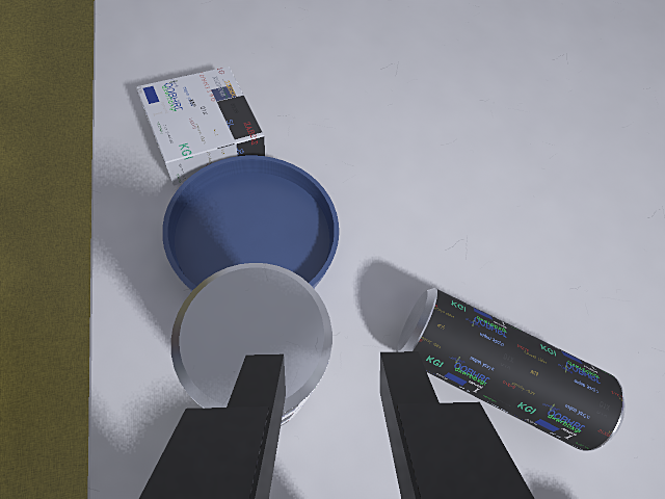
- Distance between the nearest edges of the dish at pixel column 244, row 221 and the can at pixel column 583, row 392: 6.7 centimetres
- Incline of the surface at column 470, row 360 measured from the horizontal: 36 deg
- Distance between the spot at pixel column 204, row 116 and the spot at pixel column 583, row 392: 32.5 centimetres
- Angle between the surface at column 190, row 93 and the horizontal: 0 deg
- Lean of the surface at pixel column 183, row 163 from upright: 1 deg
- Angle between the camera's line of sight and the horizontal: 63 deg
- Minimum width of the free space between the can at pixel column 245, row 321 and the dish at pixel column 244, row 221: 0.9 centimetres
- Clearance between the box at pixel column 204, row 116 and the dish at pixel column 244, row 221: 0.4 centimetres
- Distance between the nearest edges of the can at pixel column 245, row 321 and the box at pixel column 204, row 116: 13.4 centimetres
